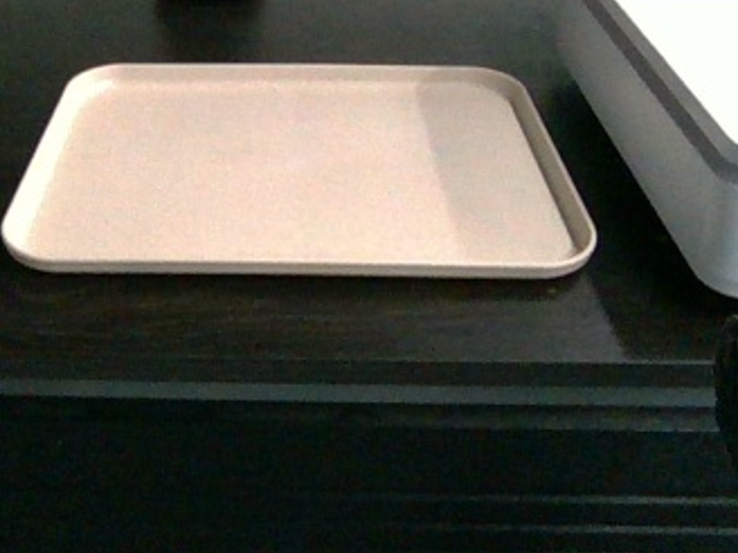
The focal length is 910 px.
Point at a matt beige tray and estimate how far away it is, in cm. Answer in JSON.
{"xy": [169, 167], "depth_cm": 53.2}
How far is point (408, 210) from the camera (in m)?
0.488
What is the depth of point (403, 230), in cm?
47.2
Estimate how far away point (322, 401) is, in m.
0.409
